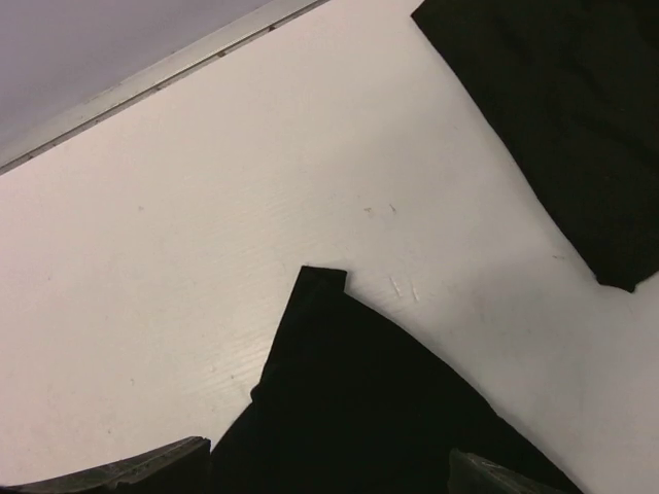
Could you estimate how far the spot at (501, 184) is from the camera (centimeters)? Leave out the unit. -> 23.9
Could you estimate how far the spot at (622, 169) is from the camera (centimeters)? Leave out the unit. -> 21.3
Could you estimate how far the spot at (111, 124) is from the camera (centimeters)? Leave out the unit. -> 30.0
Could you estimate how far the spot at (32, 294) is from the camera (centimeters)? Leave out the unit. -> 30.8
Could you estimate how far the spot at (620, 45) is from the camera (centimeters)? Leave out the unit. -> 21.4
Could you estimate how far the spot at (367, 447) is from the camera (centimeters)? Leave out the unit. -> 23.9
